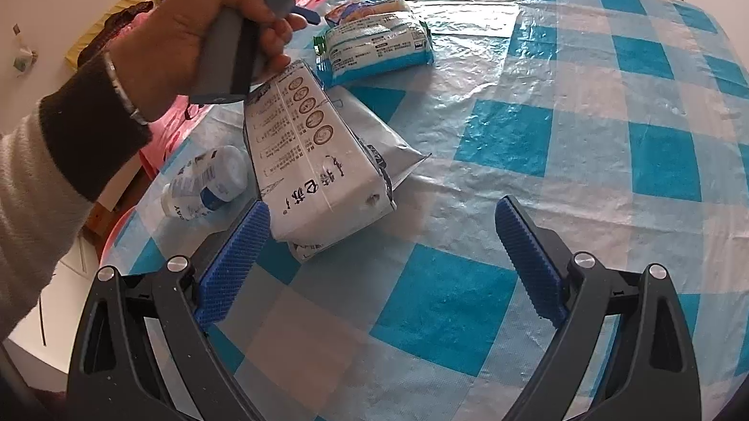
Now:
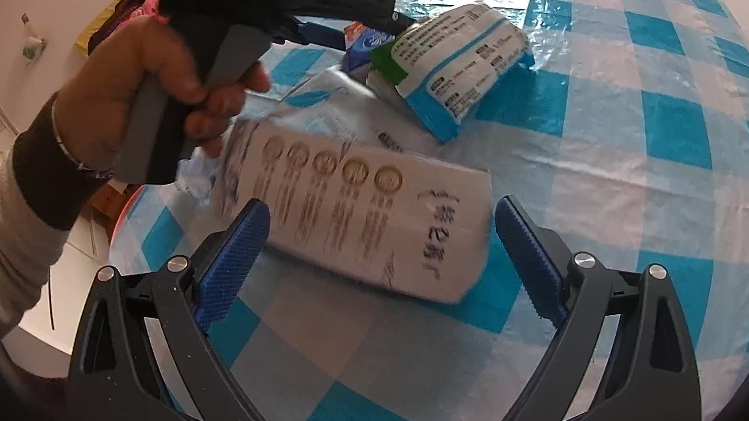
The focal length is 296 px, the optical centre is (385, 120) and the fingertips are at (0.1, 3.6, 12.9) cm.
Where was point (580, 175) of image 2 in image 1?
[562, 217]
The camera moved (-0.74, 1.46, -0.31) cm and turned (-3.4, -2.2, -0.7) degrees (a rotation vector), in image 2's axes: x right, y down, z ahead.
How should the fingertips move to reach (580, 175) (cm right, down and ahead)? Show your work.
Match in image 1: (562, 217)
Lens distortion: too large to triangulate
Depth by eye ~ 13.0 cm
Right of the camera ~ 10.3 cm
Down from the camera ~ 2.9 cm
Offset = (right, down, depth) - fingertips = (10.3, 2.9, 13.0) - (0.1, 3.6, 12.9) = (10.2, -0.7, 0.1) cm
Between the fingers? no
